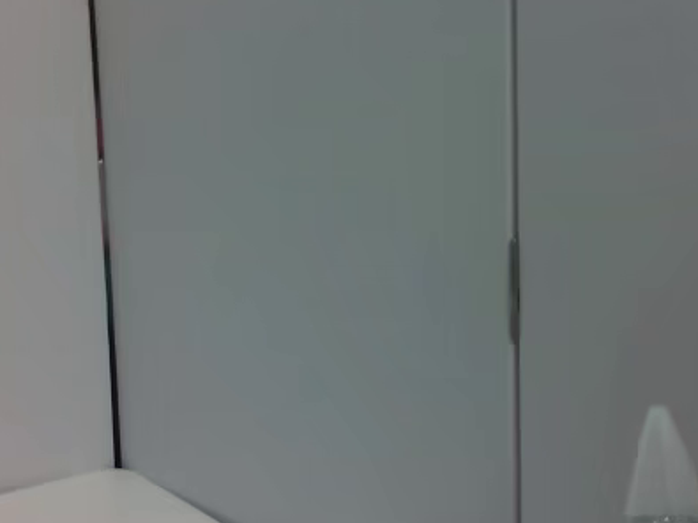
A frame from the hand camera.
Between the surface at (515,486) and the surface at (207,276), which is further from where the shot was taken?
the surface at (207,276)
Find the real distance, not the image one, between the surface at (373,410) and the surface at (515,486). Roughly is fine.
102 mm
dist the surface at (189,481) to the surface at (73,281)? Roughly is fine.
167 mm
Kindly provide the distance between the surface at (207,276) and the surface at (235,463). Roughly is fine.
120 mm
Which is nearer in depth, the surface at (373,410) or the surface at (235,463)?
the surface at (373,410)
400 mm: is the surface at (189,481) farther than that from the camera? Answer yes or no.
yes
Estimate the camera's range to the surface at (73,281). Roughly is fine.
788 mm
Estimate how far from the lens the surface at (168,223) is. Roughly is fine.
723 mm
